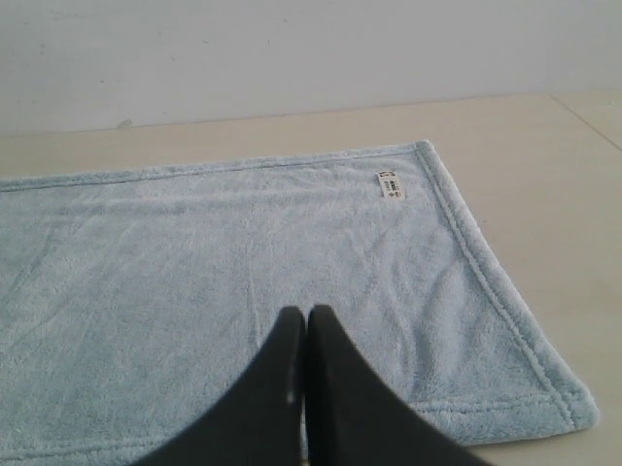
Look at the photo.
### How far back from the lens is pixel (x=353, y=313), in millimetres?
353 millimetres

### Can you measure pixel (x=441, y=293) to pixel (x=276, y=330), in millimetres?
284 millimetres

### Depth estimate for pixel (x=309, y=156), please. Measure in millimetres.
556 millimetres

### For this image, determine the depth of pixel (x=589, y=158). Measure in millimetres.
512 millimetres

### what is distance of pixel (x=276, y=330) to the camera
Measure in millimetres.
102 millimetres

